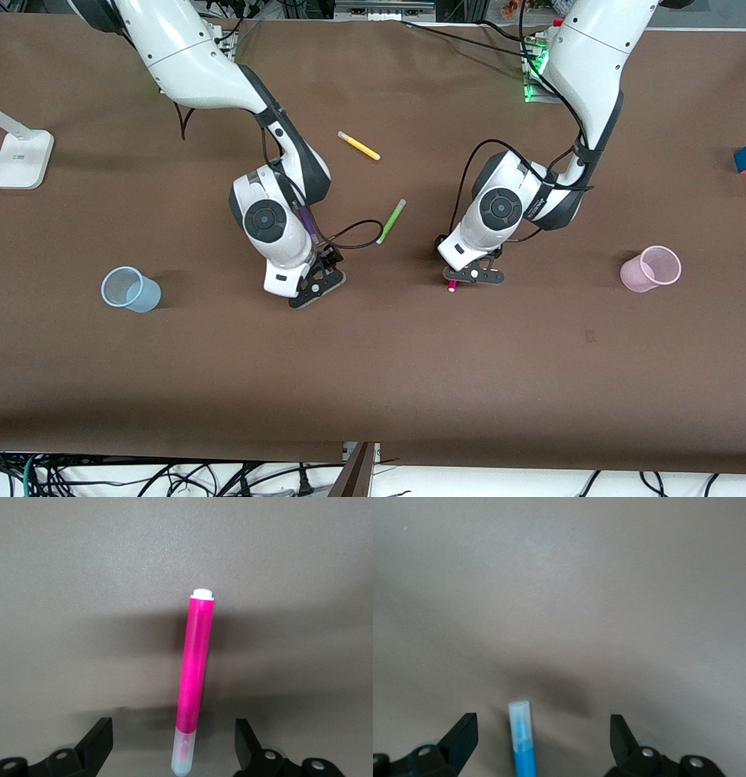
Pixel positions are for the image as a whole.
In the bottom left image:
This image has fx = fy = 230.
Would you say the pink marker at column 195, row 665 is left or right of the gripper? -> right
